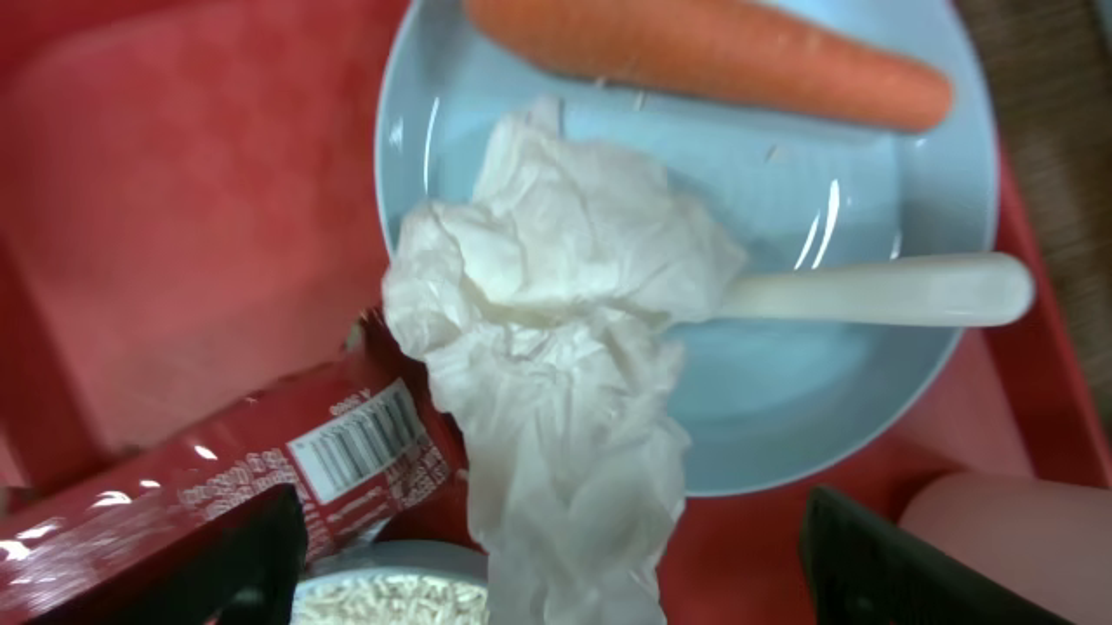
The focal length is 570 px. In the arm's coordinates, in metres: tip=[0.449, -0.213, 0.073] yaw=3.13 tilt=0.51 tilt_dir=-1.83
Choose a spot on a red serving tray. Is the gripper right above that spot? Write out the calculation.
Red serving tray: pixel (1001, 419)
Spot straight below the gripper: (543, 493)
Error right in the picture ≈ 0.170 m
Error up in the picture ≈ 0.003 m
Picture right, in the arm's axes = (cos(yaw), sin(yaw)) = (cos(3.13), sin(3.13)) = (-1.000, 0.012)
Picture up, in the arm's axes = (-sin(yaw), cos(yaw)) = (-0.012, -1.000)
Move = error right * picture right + error up * picture up = 0.170 * (-1.000, 0.012) + 0.003 * (-0.012, -1.000) = (-0.170, -0.001) m
Goal = tip + move = (0.449, -0.213) + (-0.170, -0.001) = (0.279, -0.214) m
Length of the move = sqrt((-0.170)^2 + (-0.001)^2) = 0.170 m
Lined up (within 0.02 m)? 0.170 >= 0.02, so no
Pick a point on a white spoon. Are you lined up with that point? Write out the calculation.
White spoon: pixel (959, 289)
Spot straight below the gripper: (543, 493)
Error right in the picture ≈ 0.123 m
Error up in the picture ≈ 0.045 m
Picture right, in the arm's axes = (cos(yaw), sin(yaw)) = (cos(3.13), sin(3.13)) = (-1.000, 0.012)
Picture up, in the arm's axes = (-sin(yaw), cos(yaw)) = (-0.012, -1.000)
Move = error right * picture right + error up * picture up = 0.123 * (-1.000, 0.012) + 0.045 * (-0.012, -1.000) = (-0.124, -0.044) m
Goal = tip + move = (0.449, -0.213) + (-0.124, -0.044) = (0.325, -0.257) m
Length of the move = sqrt((-0.124)^2 + (-0.044)^2) = 0.132 m
Lined up (within 0.02 m)? 0.132 >= 0.02, so no
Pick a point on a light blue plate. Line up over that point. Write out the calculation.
Light blue plate: pixel (831, 193)
Spot straight below the gripper: (543, 493)
Error right in the picture ≈ 0.099 m
Error up in the picture ≈ 0.077 m
Picture right, in the arm's axes = (cos(yaw), sin(yaw)) = (cos(3.13), sin(3.13)) = (-1.000, 0.012)
Picture up, in the arm's axes = (-sin(yaw), cos(yaw)) = (-0.012, -1.000)
Move = error right * picture right + error up * picture up = 0.099 * (-1.000, 0.012) + 0.077 * (-0.012, -1.000) = (-0.100, -0.076) m
Goal = tip + move = (0.449, -0.213) + (-0.100, -0.076) = (0.349, -0.289) m
Length of the move = sqrt((-0.100)^2 + (-0.076)^2) = 0.126 m
Already lined up (within 0.02 m)? 0.126 >= 0.02, so no
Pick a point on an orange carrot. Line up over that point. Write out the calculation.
Orange carrot: pixel (732, 51)
Spot straight below the gripper: (543, 493)
Error right in the picture ≈ 0.056 m
Error up in the picture ≈ 0.110 m
Picture right, in the arm's axes = (cos(yaw), sin(yaw)) = (cos(3.13), sin(3.13)) = (-1.000, 0.012)
Picture up, in the arm's axes = (-sin(yaw), cos(yaw)) = (-0.012, -1.000)
Move = error right * picture right + error up * picture up = 0.056 * (-1.000, 0.012) + 0.110 * (-0.012, -1.000) = (-0.057, -0.109) m
Goal = tip + move = (0.449, -0.213) + (-0.057, -0.109) = (0.392, -0.322) m
Length of the move = sqrt((-0.057)^2 + (-0.109)^2) = 0.123 m
Already lined up (within 0.02 m)? 0.123 >= 0.02, so no
